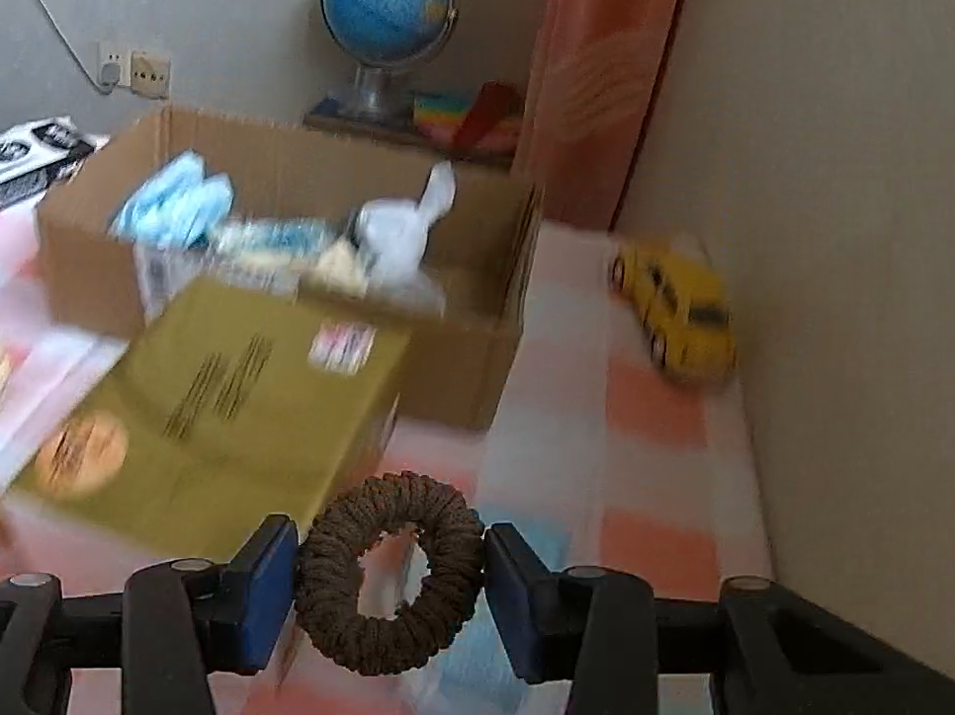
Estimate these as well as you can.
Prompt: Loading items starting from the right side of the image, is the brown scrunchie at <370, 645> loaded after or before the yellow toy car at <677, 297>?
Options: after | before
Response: after

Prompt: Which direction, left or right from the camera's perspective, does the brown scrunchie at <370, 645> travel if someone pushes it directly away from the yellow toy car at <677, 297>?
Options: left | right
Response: left

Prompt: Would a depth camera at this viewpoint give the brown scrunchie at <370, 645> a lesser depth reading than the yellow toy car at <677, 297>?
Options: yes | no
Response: yes

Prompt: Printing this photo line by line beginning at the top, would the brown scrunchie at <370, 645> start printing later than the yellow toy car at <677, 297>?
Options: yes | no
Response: yes

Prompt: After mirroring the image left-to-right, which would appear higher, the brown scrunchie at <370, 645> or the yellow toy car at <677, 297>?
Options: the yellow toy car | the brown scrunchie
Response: the yellow toy car

